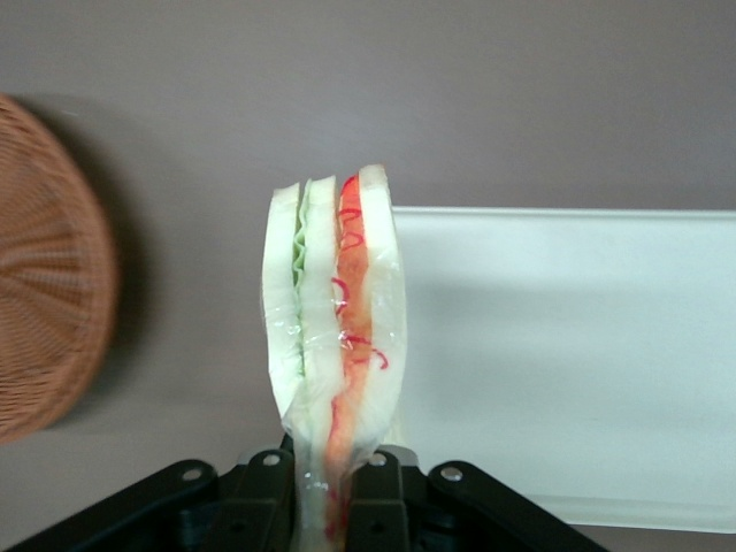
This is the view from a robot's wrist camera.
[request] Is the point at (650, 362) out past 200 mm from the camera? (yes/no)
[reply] yes
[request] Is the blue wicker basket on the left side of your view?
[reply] There is a wicker basket on the left, but it is orange-brown, not blue.
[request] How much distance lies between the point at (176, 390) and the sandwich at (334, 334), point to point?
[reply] 310 mm
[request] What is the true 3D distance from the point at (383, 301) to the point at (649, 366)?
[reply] 314 mm
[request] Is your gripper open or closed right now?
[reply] My gripper is closed around the wrapped sandwich.
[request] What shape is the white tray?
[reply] Rectangular with rounded edges
